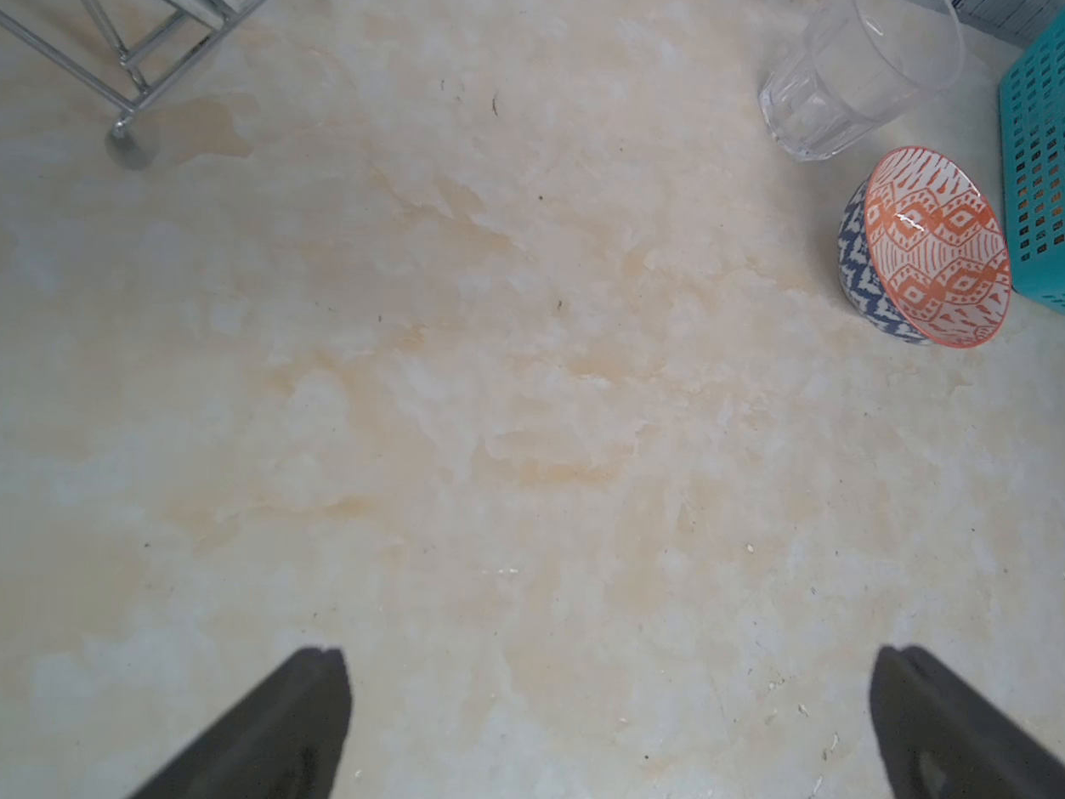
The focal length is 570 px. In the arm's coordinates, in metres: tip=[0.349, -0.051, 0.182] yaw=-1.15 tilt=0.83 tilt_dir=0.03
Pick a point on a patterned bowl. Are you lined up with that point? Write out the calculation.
Patterned bowl: at (922, 236)
Spot straight below the gripper: (441, 569)
Gap right in the image ≈ 0.275 m
Gap up in the image ≈ 0.175 m
Image right, in the arm's axes = (cos(yaw), sin(yaw)) = (cos(-1.15), sin(-1.15)) = (0.408, -0.913)
Image up, in the arm's axes = (-sin(yaw), cos(yaw)) = (0.913, 0.408)
Move = gap right · image right + gap up · image up = 0.275 · (0.408, -0.913) + 0.175 · (0.913, 0.408) = (0.272, -0.180) m
New position = tip + move = (0.349, -0.051) + (0.272, -0.180) = (0.621, -0.231) m
Distance to move = √(0.272² + (-0.180)²) = 0.326 m
Lined up (within 0.02 m)? 0.326 ≥ 0.02, so no
